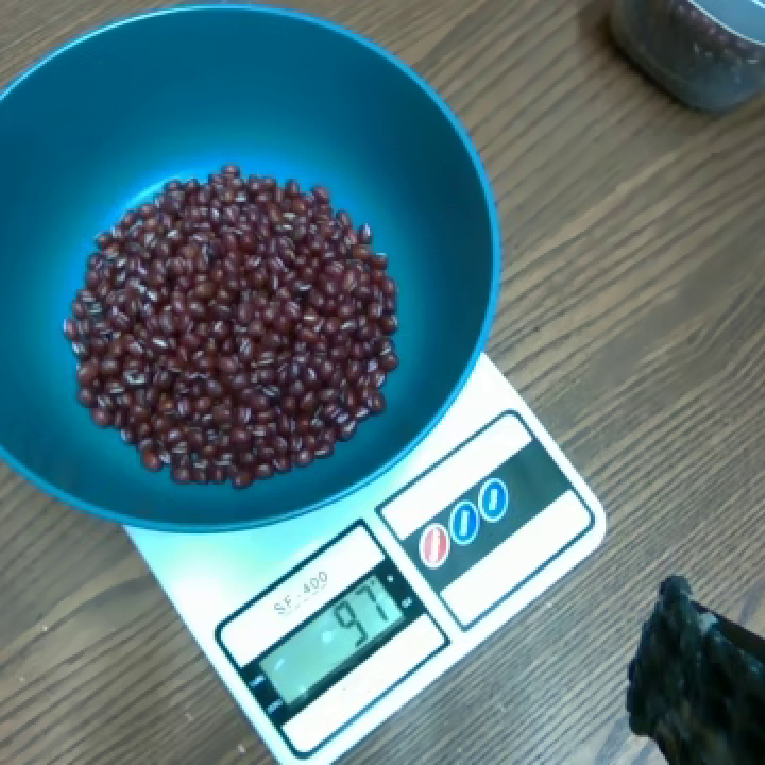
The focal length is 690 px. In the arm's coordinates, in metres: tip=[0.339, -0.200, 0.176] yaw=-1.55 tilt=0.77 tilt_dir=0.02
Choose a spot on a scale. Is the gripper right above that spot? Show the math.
Scale: pixel (468, 534)
Going straight down, the gripper lands at: (315, 617)
Gap right in the picture ~ 0.057 m
Gap up in the picture ~ 0.030 m
Picture right, in the arm's axes = (cos(yaw), sin(yaw)) = (cos(-1.55), sin(-1.55)) = (0.021, -1.000)
Picture up, in the arm's axes = (-sin(yaw), cos(yaw)) = (1.000, 0.021)
Move = gap right * picture right + gap up * picture up = 0.057 * (0.021, -1.000) + 0.030 * (1.000, 0.021) = (0.031, -0.056) m
New position = tip + move = (0.339, -0.200) + (0.031, -0.056) = (0.370, -0.256) m
Distance to move = sqrt(0.031**2 + (-0.056)**2) = 0.064 m
Lined up (within 0.02 m)? 0.064 >= 0.02, so no
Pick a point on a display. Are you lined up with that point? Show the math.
Display: pixel (330, 640)
Going straight down, the gripper lands at: (315, 617)
Gap right in the picture ~ 0.005 m
Gap up in the picture ~ -0.008 m
Picture right, in the arm's axes = (cos(yaw), sin(yaw)) = (cos(-1.55), sin(-1.55)) = (0.021, -1.000)
Picture up, in the arm's axes = (-sin(yaw), cos(yaw)) = (1.000, 0.021)
Move = gap right * picture right + gap up * picture up = 0.005 * (0.021, -1.000) + (-0.008) * (1.000, 0.021) = (-0.008, -0.005) m
New position = tip + move = (0.339, -0.200) + (-0.008, -0.005) = (0.331, -0.205) m
Distance to move = sqrt((-0.008)**2 + (-0.005)**2) = 0.009 m
Lined up (within 0.02 m)? 0.009 < 0.02, so yes
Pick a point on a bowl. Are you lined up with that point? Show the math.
Bowl: pixel (426, 194)
Going straight down, the gripper lands at: (315, 617)
Gap right in the picture ~ 0.036 m
Gap up in the picture ~ 0.136 m
Picture right, in the arm's axes = (cos(yaw), sin(yaw)) = (cos(-1.55), sin(-1.55)) = (0.021, -1.000)
Picture up, in the arm's axes = (-sin(yaw), cos(yaw)) = (1.000, 0.021)
Move = gap right * picture right + gap up * picture up = 0.036 * (0.021, -1.000) + 0.136 * (1.000, 0.021) = (0.137, -0.033) m
New position = tip + move = (0.339, -0.200) + (0.137, -0.033) = (0.476, -0.233) m
Distance to move = sqrt(0.137**2 + (-0.033)**2) = 0.141 m
Lined up (within 0.02 m)? 0.141 >= 0.02, so no
